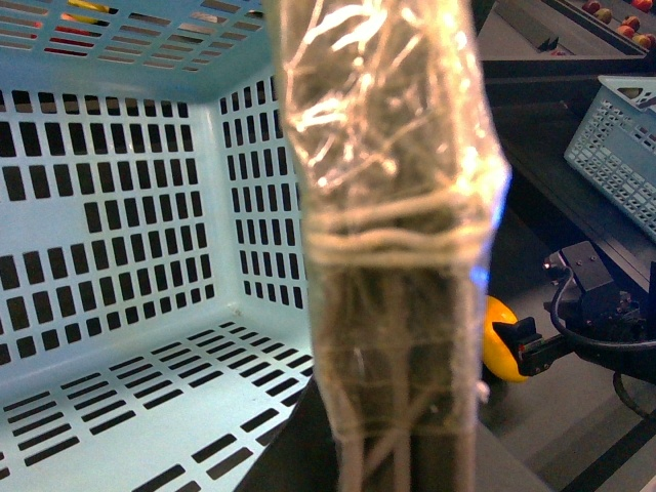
Could you work out the distance between pixel <165, 303> and pixel <142, 361>?
(A) 0.03 m
(B) 0.06 m
Answer:
B
Tell me if pixel <253, 390> is beyond 0.4 m from the camera.
(A) Yes
(B) No
Answer:
B
How far apart are pixel <84, 45> and pixel <74, 34> in real space, point to point?
(A) 0.02 m
(B) 0.03 m
Answer:
A
